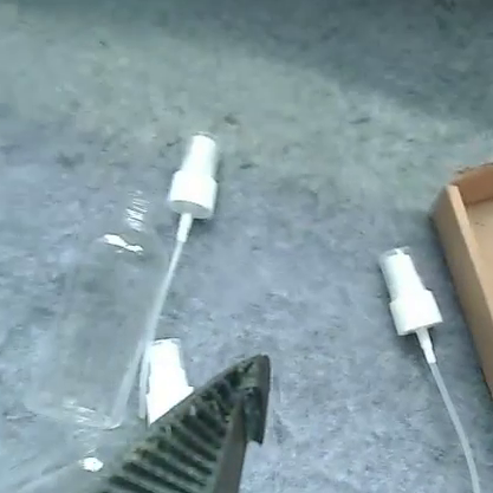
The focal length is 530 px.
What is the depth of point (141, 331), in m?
0.271
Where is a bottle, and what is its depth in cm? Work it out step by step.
Location: (82, 384)
Opposite edges: (70, 420), (141, 194)
Size in the image = sqrt((141 - 70)^2 + (420 - 194)^2) = 237 px
Real size ≈ 11.9 cm
Distance = focal length * real size / size in the image = 530 * 11.9 / 237 = 26.6 cm
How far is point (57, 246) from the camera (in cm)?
27.7
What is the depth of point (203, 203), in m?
0.263
